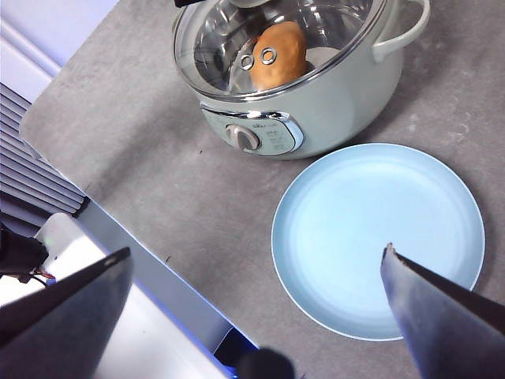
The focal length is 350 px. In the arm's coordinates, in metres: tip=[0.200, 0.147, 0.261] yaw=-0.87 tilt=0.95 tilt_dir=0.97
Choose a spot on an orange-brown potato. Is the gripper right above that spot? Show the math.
Orange-brown potato: at (278, 54)
Going straight down, the gripper lands at: (347, 343)
Gap right in the picture ≈ -0.026 m
Gap up in the picture ≈ 0.278 m
Picture right, in the arm's axes = (cos(yaw), sin(yaw)) = (cos(-0.87), sin(-0.87)) = (0.645, -0.764)
Picture up, in the arm's axes = (-sin(yaw), cos(yaw)) = (0.764, 0.645)
Move = gap right * picture right + gap up * picture up = -0.026 * (0.645, -0.764) + 0.278 * (0.764, 0.645) = (0.196, 0.199) m
Goal = tip + move = (0.200, 0.147) + (0.196, 0.199) = (0.396, 0.346) m
Length of the move = sqrt(0.196^2 + 0.199^2) = 0.279 m
Lined up (within 0.02 m)? 0.279 >= 0.02, so no
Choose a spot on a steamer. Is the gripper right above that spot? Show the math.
Steamer: at (339, 94)
Going straight down, the gripper lands at: (347, 343)
Gap right in the picture ≈ 0.032 m, after correcting for the viewing angle (in raw pixels, the point is left of the landing spot)
Gap up in the picture ≈ 0.207 m
Picture right, in the arm's axes = (cos(yaw), sin(yaw)) = (cos(-0.87), sin(-0.87)) = (0.645, -0.764)
Picture up, in the arm's axes = (-sin(yaw), cos(yaw)) = (0.764, 0.645)
Move = gap right * picture right + gap up * picture up = 0.032 * (0.645, -0.764) + 0.207 * (0.764, 0.645) = (0.179, 0.109) m
Goal = tip + move = (0.200, 0.147) + (0.179, 0.109) = (0.379, 0.256) m
Length of the move = sqrt(0.179^2 + 0.109^2) = 0.210 m
Lined up (within 0.02 m)? 0.210 >= 0.02, so no
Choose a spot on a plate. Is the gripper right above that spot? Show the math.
Plate: at (378, 230)
Going straight down, the gripper lands at: (347, 343)
Gap right in the picture ≈ 0.045 m
Gap up in the picture ≈ 0.105 m
Picture right, in the arm's axes = (cos(yaw), sin(yaw)) = (cos(-0.87), sin(-0.87)) = (0.645, -0.764)
Picture up, in the arm's axes = (-sin(yaw), cos(yaw)) = (0.764, 0.645)
Move = gap right * picture right + gap up * picture up = 0.045 * (0.645, -0.764) + 0.105 * (0.764, 0.645) = (0.109, 0.033) m
Goal = tip + move = (0.200, 0.147) + (0.109, 0.033) = (0.309, 0.180) m
Length of the move = sqrt(0.109^2 + 0.033^2) = 0.114 m
Lined up (within 0.02 m)? 0.114 >= 0.02, so no
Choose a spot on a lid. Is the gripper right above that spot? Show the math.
Lid: at (213, 47)
Going straight down, the gripper lands at: (347, 343)
Gap right in the picture ≈ -0.113 m
Gap up in the picture ≈ 0.339 m
Picture right, in the arm's axes = (cos(yaw), sin(yaw)) = (cos(-0.87), sin(-0.87)) = (0.645, -0.764)
Picture up, in the arm's axes = (-sin(yaw), cos(yaw)) = (0.764, 0.645)
Move = gap right * picture right + gap up * picture up = -0.113 * (0.645, -0.764) + 0.339 * (0.764, 0.645) = (0.186, 0.305) m
Goal = tip + move = (0.200, 0.147) + (0.186, 0.305) = (0.386, 0.452) m
Length of the move = sqrt(0.186^2 + 0.305^2) = 0.357 m
Lined up (within 0.02 m)? 0.357 >= 0.02, so no
